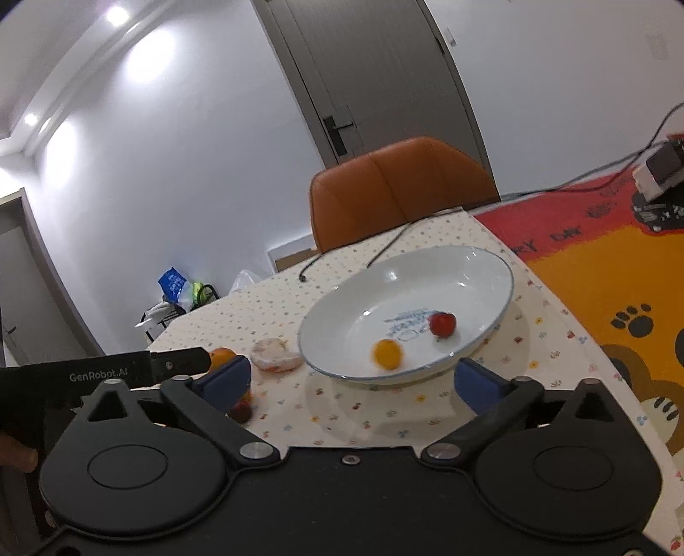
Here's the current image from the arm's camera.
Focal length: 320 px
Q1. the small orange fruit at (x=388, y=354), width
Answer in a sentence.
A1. To grasp the small orange fruit at (x=388, y=354), the gripper must open about 1.0 inches.

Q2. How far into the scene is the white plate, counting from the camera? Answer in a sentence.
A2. The white plate is at a depth of 14.1 inches.

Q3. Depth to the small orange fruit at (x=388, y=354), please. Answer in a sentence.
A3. The small orange fruit at (x=388, y=354) sits 9.9 inches from the camera.

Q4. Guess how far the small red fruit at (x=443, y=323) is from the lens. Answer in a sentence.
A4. The image puts the small red fruit at (x=443, y=323) at a depth of 10.2 inches.

